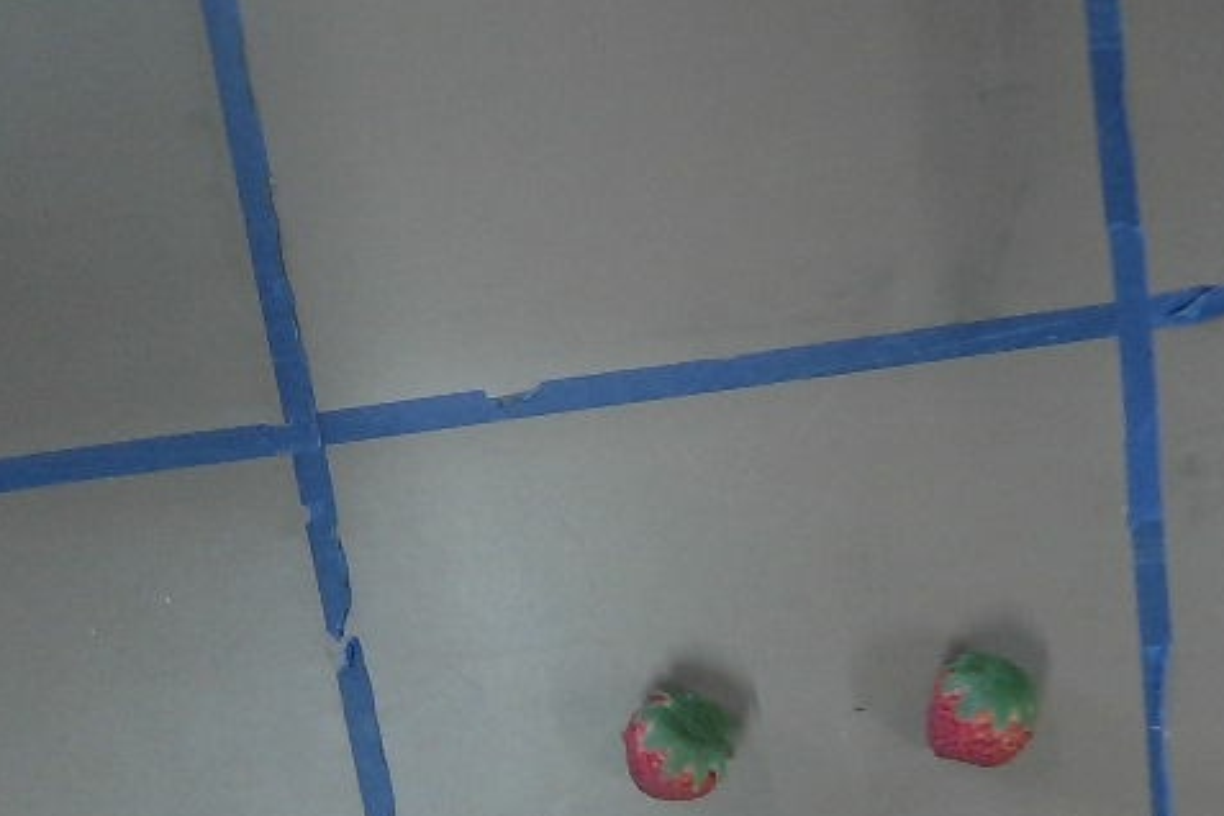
How much jaw opening does the strawberry located at 981,709 require? A rough figure will do. Answer: Around 0.03 m, I'd say.
